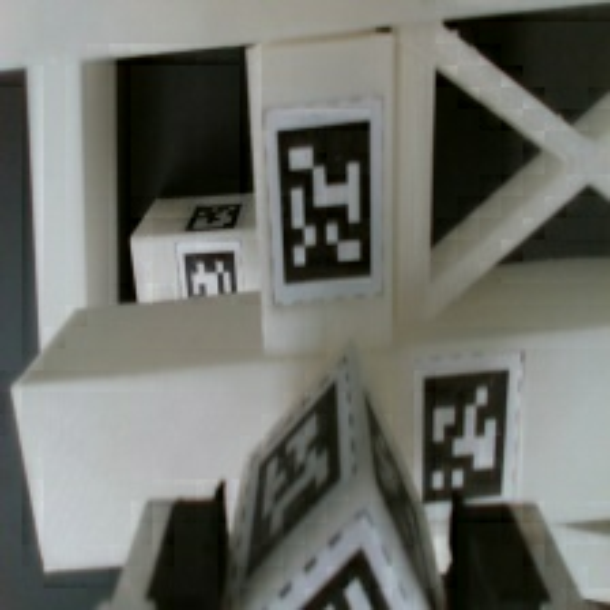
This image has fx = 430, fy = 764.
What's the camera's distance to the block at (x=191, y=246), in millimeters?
160 mm

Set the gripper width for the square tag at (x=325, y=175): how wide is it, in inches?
0.9 in

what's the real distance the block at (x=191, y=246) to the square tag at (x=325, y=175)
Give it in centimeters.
8.3 cm

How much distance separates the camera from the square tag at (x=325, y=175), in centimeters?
9.2 cm

